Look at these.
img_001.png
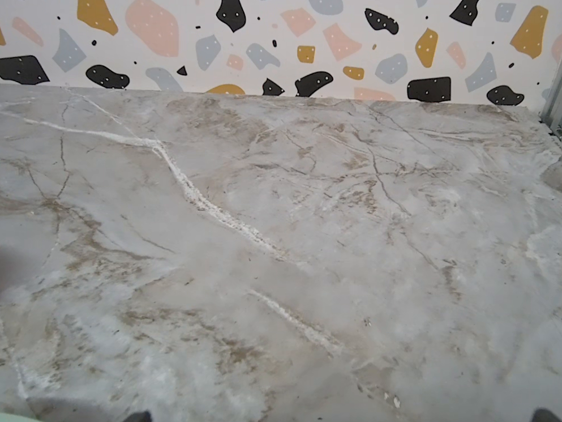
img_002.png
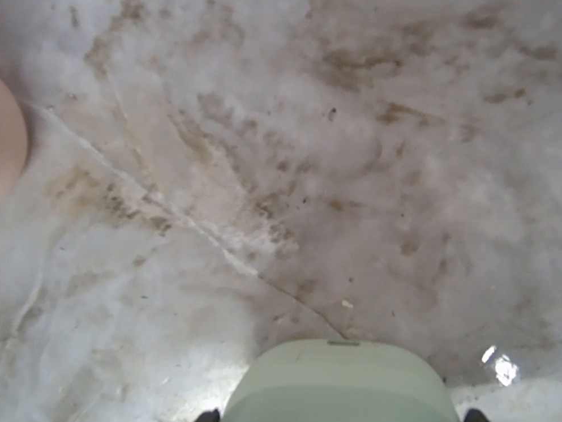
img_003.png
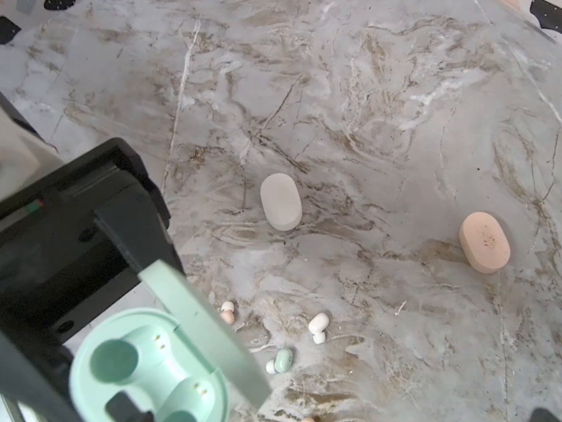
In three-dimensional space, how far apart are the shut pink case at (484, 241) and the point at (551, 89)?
~24 centimeters
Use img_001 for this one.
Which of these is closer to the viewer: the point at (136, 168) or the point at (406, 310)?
The point at (406, 310)
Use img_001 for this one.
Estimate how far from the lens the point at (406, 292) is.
~24 centimeters
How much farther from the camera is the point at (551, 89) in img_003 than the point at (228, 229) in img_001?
15 centimeters
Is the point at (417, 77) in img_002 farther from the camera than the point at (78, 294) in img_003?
No
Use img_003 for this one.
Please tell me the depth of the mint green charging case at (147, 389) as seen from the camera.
~14 centimeters
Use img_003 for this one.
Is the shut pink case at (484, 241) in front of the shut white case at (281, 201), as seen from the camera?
Yes
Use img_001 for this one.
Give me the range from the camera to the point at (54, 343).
~23 centimeters
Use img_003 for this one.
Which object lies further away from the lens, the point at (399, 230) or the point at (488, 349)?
The point at (399, 230)
